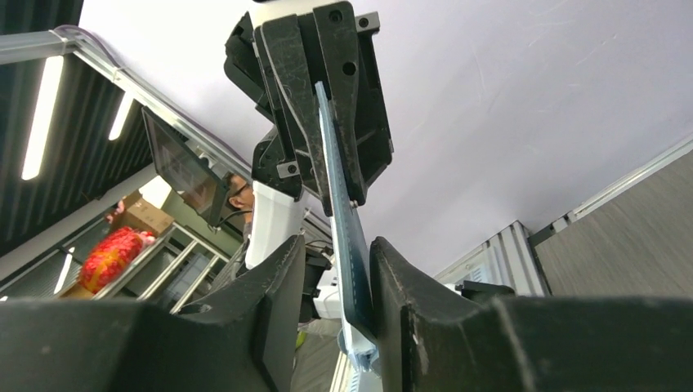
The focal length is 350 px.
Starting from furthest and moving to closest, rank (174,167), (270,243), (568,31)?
1. (174,167)
2. (568,31)
3. (270,243)

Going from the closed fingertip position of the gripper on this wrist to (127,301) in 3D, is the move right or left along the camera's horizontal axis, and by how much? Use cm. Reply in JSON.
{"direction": "left", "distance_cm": 1.8}

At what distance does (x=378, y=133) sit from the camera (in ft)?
0.73

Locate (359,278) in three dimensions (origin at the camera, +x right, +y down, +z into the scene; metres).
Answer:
(0.006, 0.027, 0.124)

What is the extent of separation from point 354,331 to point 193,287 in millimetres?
4250

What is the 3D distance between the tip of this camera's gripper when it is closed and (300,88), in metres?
0.09

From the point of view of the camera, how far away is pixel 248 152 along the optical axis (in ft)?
2.44

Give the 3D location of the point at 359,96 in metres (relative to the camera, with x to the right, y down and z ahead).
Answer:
(0.011, -0.062, 0.213)

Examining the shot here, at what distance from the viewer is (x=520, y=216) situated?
705mm

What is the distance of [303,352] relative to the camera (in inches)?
139.67

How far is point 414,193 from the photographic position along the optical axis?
729 millimetres

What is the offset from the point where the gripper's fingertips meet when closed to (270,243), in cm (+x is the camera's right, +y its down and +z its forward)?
(-8.6, 3.6, 29.1)

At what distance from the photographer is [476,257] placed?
0.74 metres

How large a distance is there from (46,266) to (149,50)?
4.07 metres

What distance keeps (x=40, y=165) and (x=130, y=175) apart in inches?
61.14

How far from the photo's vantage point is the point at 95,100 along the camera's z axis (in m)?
3.14

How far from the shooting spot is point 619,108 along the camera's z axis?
1.851ft

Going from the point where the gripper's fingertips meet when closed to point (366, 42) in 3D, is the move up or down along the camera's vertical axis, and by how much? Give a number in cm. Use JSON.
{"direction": "up", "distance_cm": 11.7}

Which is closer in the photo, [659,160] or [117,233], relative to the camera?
[659,160]

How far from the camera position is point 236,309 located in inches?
2.84

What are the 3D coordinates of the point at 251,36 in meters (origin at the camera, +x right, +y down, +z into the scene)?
(-0.072, -0.129, 0.277)

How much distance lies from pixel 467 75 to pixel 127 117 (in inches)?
158.79

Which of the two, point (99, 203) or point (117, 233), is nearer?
point (117, 233)

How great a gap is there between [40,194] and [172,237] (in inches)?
51.40

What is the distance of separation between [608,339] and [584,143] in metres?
0.70

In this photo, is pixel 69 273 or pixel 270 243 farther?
pixel 69 273

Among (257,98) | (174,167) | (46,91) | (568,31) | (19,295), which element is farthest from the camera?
(19,295)
